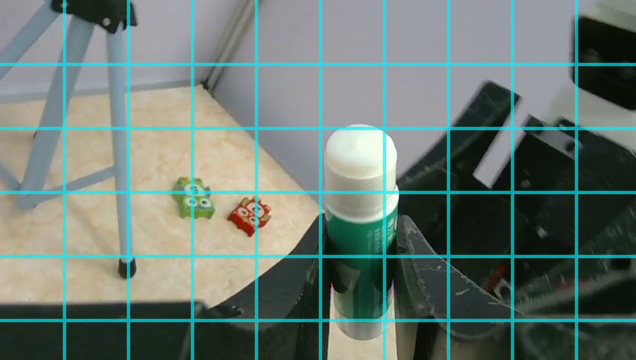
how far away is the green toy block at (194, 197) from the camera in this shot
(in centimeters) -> 70.5
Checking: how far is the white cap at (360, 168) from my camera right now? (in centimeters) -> 10.3
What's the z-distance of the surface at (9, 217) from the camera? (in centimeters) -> 55.9
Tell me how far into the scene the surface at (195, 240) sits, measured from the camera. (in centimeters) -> 67.4
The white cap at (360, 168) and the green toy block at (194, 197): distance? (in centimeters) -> 63.4
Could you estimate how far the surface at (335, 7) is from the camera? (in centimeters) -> 84.2
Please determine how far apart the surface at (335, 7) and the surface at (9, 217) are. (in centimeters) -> 60.8
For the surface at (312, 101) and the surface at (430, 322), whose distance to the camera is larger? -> surface at (312, 101)
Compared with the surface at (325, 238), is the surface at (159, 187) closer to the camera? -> No
